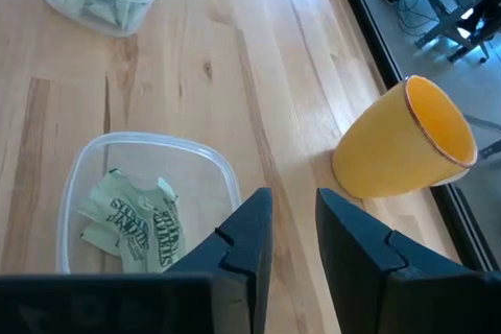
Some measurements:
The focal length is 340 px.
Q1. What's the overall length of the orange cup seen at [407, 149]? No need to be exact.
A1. 5in

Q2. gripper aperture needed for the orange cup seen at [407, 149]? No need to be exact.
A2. 3in

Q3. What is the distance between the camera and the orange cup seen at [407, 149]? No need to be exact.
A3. 10in

